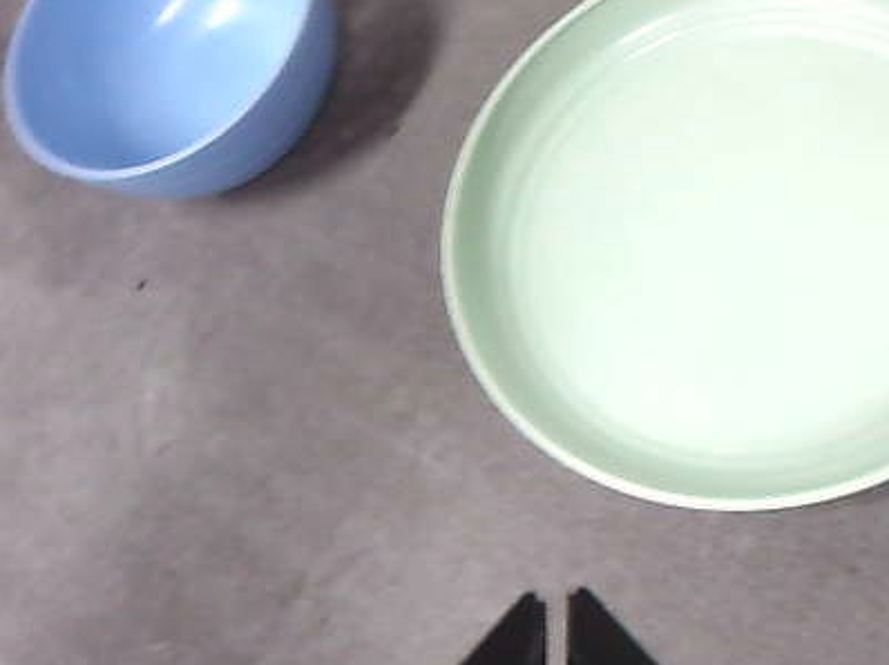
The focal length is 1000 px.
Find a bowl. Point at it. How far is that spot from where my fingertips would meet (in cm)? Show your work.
Where the fingertips would meet: at (559, 624), depth: about 12.3 cm
Bowl: at (168, 34), depth: about 43.8 cm
Forward = object depth - fingertip depth = 43.8 - 12.3 = 31.5 cm
Right of the fingertips: about -16.7 cm
Down from the fingertips: about -18.1 cm
Distance = sqrt(forward^2 + right^2 + down^2) = sqrt(31.5^2 + (-16.7)^2 + (-18.1)^2) = 40.0 cm
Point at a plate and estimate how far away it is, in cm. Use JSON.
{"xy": [769, 219], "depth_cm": 34.1}
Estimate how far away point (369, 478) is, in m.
0.355
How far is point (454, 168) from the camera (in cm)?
38.9
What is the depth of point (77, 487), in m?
0.390
